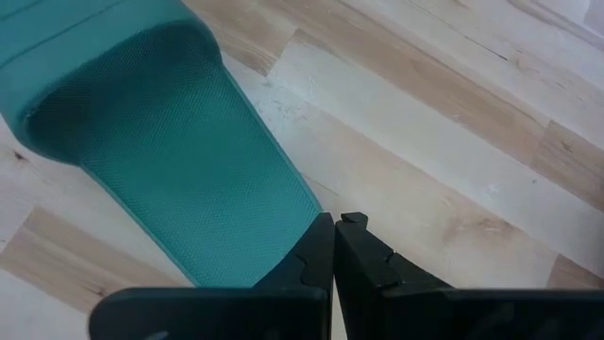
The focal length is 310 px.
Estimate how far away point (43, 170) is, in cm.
18.1
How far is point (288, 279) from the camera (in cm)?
6.1
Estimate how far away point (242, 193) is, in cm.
18.0
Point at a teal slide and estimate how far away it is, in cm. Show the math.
Position in the image: (125, 103)
Edge pixels: (100, 182), (215, 40)
Apparent size = sqrt((215 - 100)**2 + (182 - 40)**2) = 183 px
Actual size ~ 9.8 cm
Distance = focal length * actual size / apparent size = 310 * 9.8 / 183 = 16.6 cm
